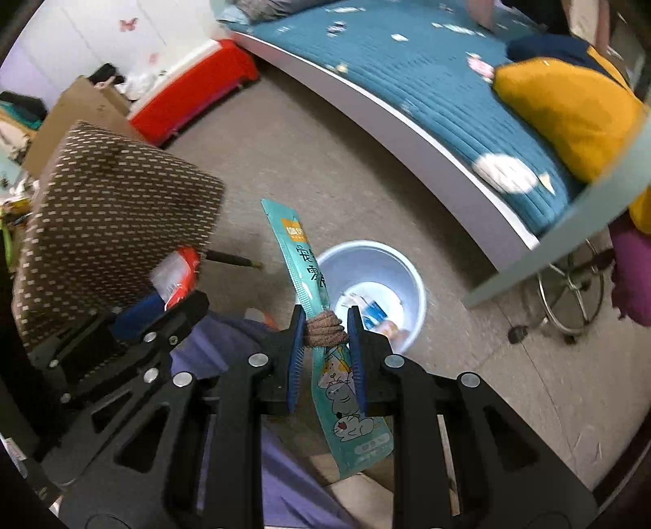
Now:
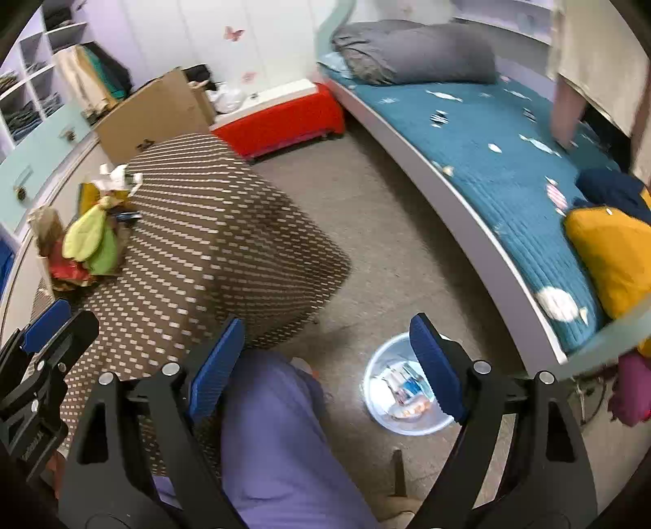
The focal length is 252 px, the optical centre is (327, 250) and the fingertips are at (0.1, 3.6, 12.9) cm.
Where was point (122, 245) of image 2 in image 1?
[19, 243]
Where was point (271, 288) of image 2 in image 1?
[119, 230]
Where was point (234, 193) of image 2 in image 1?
[66, 155]
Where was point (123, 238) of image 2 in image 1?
[20, 236]
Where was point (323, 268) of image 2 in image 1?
[189, 198]
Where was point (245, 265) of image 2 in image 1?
[80, 213]
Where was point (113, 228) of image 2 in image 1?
[10, 232]
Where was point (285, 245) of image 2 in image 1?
[135, 185]
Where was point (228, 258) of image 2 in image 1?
[58, 210]
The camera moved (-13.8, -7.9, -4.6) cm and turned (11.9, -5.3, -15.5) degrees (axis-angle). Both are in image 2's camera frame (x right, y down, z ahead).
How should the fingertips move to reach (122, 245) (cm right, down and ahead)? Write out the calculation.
Match in image 1: (19, 243)
Lens distortion: too large to triangulate
Estimated depth ~ 21.3 cm
Right of the camera ~ -23.2 cm
Down from the camera ~ -0.5 cm
From the fingertips = (right, down, depth) - fingertips = (-23.2, -0.5, 21.3) - (0.1, 3.6, 12.9) = (-23.3, -4.1, 8.4) cm
If I closed now, would that point be between the fingertips? no
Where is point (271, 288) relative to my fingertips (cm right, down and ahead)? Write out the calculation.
Match in image 1: (119, 230)
Lens distortion: too large to triangulate
Estimated depth ~ 28.8 cm
Right of the camera ~ -6.6 cm
Down from the camera ~ 4.4 cm
From the fingertips = (right, down, depth) - fingertips = (-6.6, 4.4, 28.8) - (0.1, 3.6, 12.9) = (-6.7, 0.8, 15.9) cm
If I closed now, would that point be between the fingertips? no
